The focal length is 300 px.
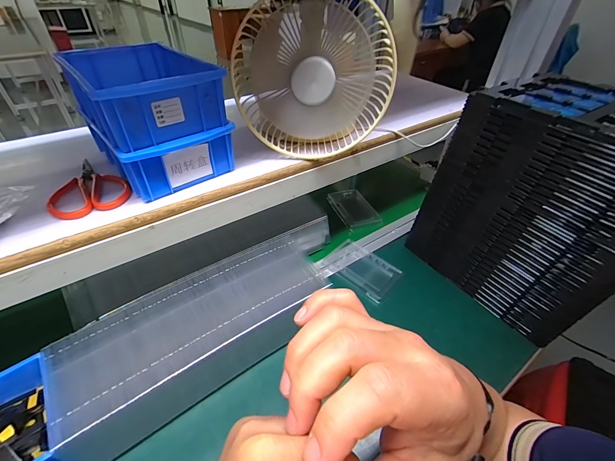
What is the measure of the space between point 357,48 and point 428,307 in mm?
414

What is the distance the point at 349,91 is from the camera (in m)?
0.411

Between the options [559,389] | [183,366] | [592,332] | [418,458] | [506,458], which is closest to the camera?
[418,458]

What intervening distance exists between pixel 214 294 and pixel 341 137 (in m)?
0.292

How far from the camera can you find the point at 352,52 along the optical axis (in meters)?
0.389

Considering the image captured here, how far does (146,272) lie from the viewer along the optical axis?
0.443 meters

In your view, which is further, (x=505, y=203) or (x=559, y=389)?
(x=559, y=389)

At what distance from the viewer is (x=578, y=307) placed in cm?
40.1

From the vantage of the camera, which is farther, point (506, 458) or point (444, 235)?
point (444, 235)

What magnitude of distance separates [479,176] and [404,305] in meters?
0.242

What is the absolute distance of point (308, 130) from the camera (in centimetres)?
44.5

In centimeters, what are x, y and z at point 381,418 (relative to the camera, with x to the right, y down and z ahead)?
(2.8, 7.0, 11.1)

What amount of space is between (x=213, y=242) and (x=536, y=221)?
479 mm

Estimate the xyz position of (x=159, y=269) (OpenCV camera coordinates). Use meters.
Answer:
(-0.226, 0.059, 0.449)

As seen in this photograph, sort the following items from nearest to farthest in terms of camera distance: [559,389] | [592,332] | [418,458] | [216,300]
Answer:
1. [418,458]
2. [216,300]
3. [559,389]
4. [592,332]

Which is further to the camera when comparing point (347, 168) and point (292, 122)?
point (347, 168)

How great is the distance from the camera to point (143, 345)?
1.167 ft

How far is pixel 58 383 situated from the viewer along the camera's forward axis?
0.323 m

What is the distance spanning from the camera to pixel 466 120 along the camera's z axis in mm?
442

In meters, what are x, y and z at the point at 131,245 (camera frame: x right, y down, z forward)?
(-0.199, 0.016, 0.333)

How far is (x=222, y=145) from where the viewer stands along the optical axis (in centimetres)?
36.5

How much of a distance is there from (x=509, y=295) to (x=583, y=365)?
41.1 cm

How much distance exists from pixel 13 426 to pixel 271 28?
55.2 centimetres
